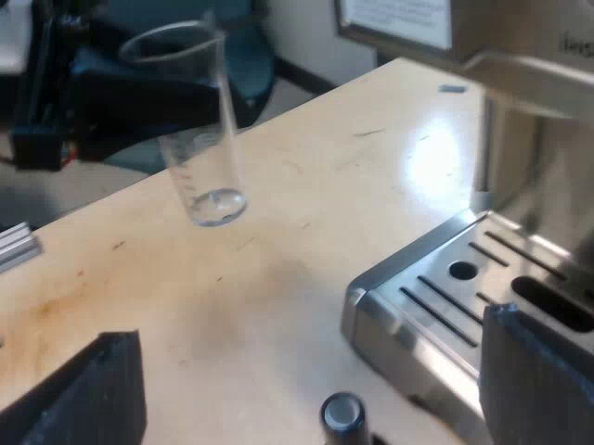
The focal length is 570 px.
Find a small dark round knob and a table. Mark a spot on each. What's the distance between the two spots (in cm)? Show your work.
Small dark round knob: at (343, 413), depth ≈ 29.9 cm
Table: at (306, 167), depth ≈ 62.1 cm
Gap across the image ≈ 16.8 cm
Depth gap = 62.1 − 29.9 = 32.2 cm
Straight-line distance = √(gap across the image² + depth gap²) = √(16.8² + 32.2²) = 36.3 cm
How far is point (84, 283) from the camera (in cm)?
53.4
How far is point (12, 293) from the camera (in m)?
0.54
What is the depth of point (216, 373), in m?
0.42
